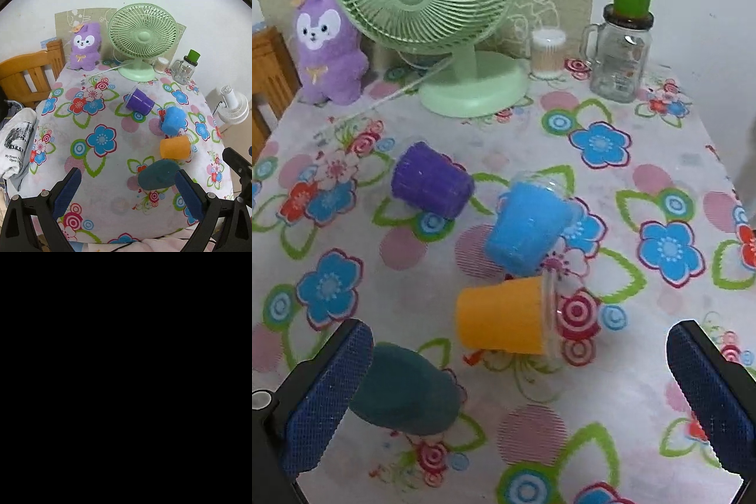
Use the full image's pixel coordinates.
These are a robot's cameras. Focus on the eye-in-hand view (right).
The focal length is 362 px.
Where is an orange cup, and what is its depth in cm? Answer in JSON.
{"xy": [504, 315], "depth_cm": 27.7}
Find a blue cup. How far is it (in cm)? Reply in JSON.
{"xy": [526, 227], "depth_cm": 33.0}
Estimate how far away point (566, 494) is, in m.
0.24
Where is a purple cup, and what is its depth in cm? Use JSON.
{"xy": [432, 178], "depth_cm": 36.7}
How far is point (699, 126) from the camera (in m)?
0.50
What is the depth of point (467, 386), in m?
0.30
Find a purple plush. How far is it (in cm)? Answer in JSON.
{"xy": [324, 42], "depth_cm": 46.2}
